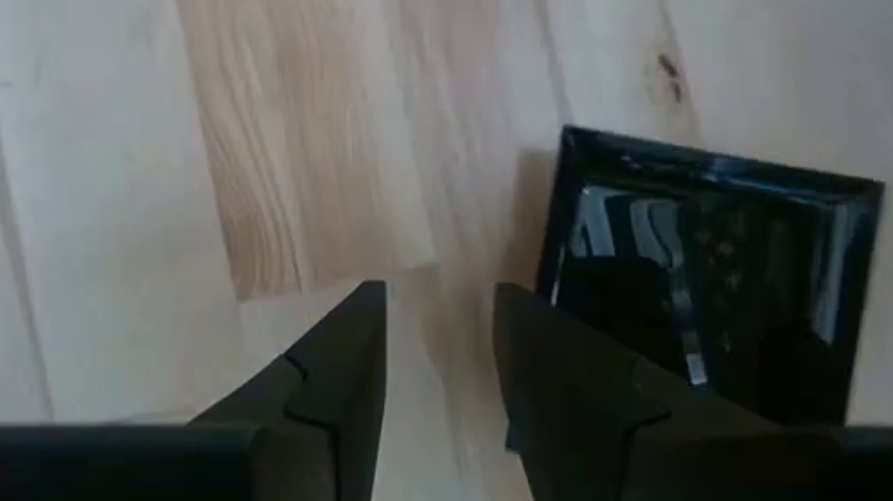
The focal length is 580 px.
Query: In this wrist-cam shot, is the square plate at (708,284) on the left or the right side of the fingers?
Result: right
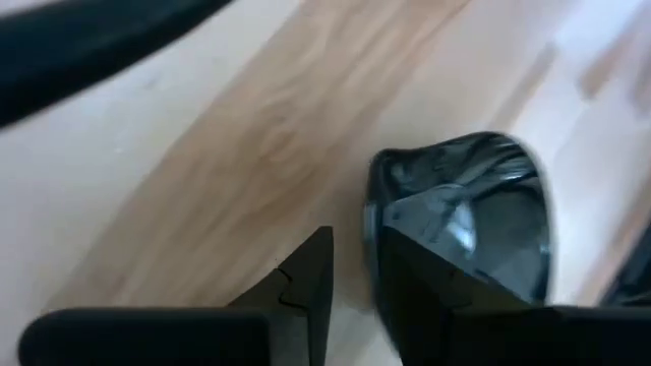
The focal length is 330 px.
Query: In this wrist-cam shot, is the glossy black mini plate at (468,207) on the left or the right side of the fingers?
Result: right
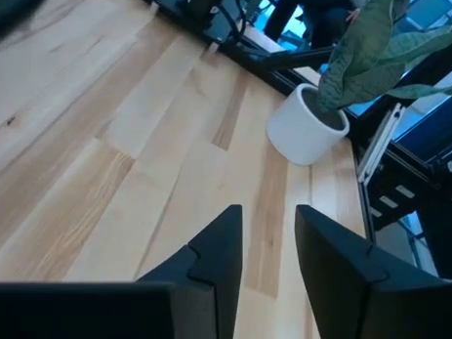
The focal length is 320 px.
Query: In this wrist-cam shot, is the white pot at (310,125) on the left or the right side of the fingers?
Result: right
